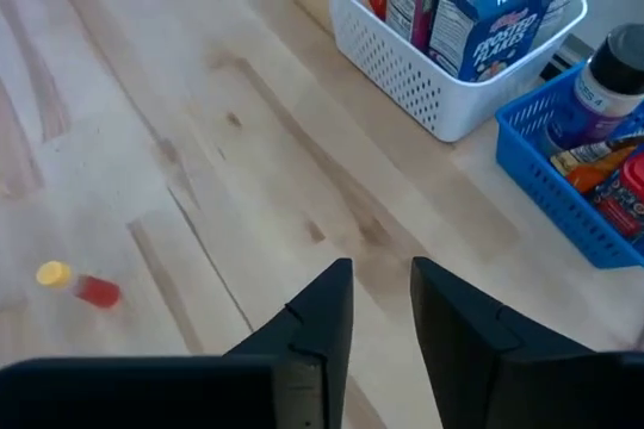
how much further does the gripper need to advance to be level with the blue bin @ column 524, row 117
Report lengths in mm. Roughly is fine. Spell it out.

two hundred thirty millimetres

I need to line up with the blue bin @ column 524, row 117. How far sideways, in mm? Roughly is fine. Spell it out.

one hundred thirty millimetres to the right

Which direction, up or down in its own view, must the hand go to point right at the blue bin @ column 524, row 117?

up

